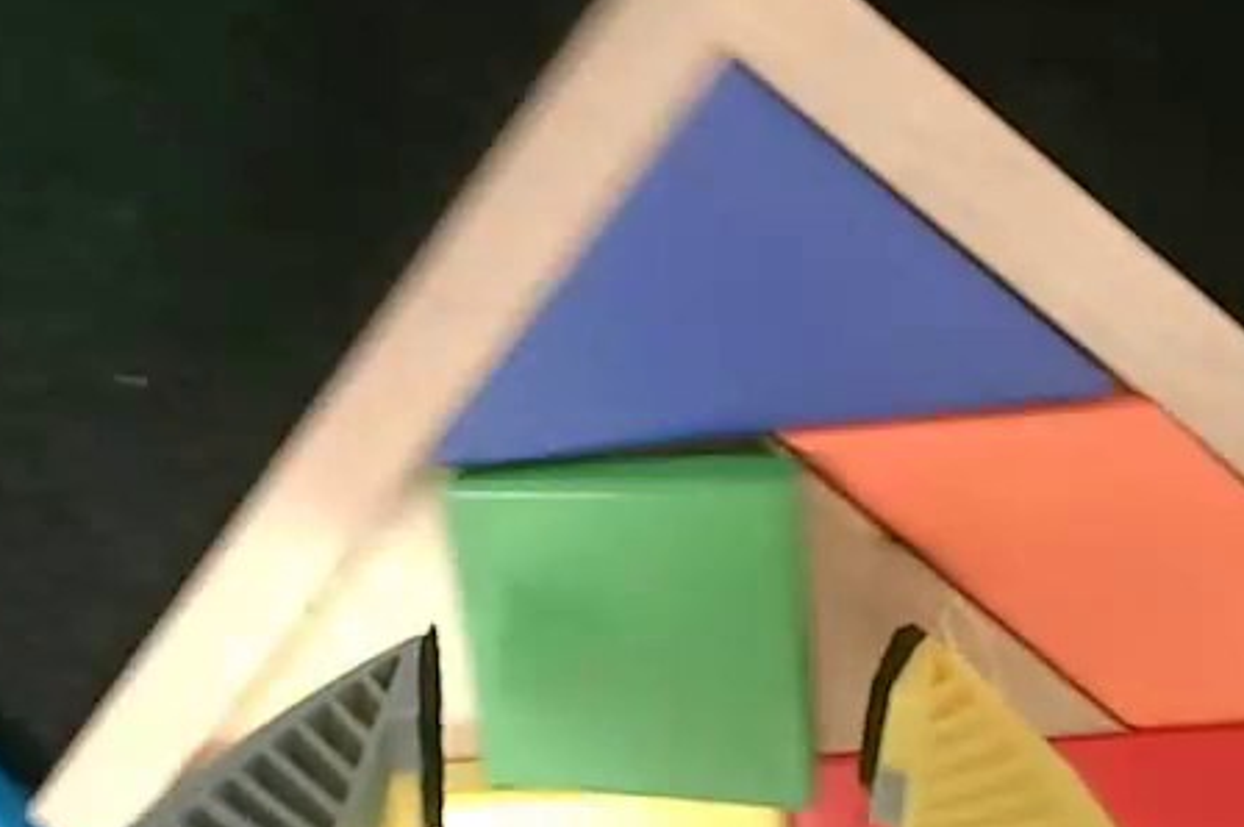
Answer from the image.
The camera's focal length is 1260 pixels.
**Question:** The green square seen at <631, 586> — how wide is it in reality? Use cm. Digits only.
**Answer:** 3.3

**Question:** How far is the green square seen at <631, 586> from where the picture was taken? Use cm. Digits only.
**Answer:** 12.0

